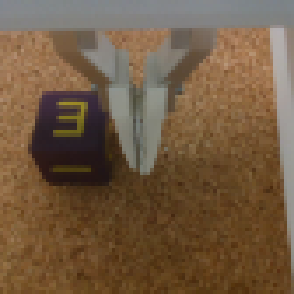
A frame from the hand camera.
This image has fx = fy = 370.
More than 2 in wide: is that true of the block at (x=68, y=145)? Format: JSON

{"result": false}

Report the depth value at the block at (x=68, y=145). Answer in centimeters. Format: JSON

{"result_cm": 16.9}

